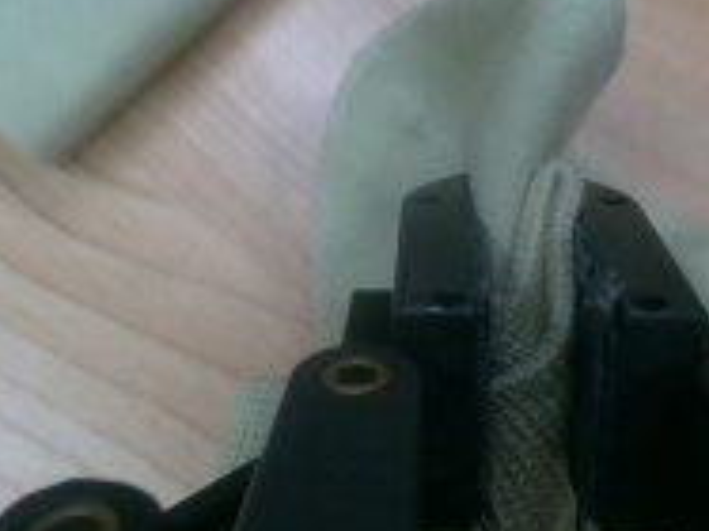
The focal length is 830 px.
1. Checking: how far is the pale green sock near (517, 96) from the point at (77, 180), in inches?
3.0 inches
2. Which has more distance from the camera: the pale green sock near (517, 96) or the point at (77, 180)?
The point at (77, 180)
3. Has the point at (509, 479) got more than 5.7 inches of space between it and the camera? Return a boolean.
False
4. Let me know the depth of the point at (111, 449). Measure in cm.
12.3 centimeters
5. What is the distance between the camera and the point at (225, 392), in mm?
125 millimeters
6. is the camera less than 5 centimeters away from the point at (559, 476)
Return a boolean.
False
